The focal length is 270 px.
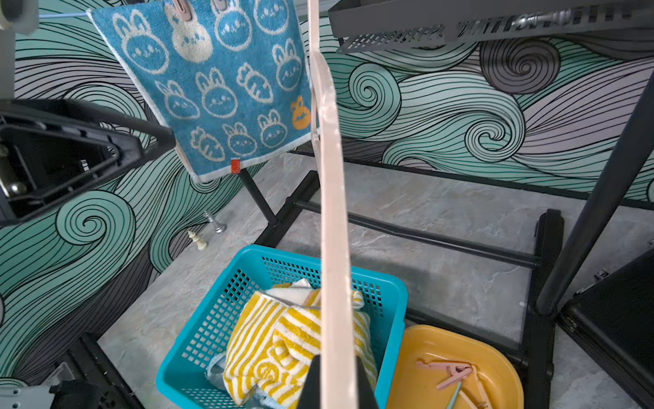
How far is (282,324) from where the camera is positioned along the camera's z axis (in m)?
0.369

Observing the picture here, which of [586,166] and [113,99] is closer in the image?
[586,166]

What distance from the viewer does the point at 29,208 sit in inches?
6.71

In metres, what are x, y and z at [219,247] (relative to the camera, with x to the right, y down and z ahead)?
(-0.291, 0.111, 0.752)

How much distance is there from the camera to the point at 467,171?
0.682m

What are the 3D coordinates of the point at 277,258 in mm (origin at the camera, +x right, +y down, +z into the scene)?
(-95, 100, 533)

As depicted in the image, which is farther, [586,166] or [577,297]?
[586,166]

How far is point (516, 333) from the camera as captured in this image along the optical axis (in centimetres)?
41.3

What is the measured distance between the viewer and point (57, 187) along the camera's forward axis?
17.3 cm

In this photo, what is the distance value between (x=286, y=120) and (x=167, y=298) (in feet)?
1.729

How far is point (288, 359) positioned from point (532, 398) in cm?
31.2

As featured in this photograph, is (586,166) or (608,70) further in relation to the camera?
(586,166)

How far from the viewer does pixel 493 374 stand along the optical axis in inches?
14.42

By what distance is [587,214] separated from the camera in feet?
0.873

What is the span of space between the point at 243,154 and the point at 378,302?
0.330 m

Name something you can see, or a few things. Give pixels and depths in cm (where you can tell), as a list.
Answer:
- striped towel (269, 347)
- blue basket (206, 324): 49.3 cm
- bunny towel (223, 80): 40.8 cm
- tabletop (420, 198): 65.6 cm
- beige hanger (334, 229)

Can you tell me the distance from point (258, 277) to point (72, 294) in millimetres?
459

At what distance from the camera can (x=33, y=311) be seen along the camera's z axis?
0.596 metres
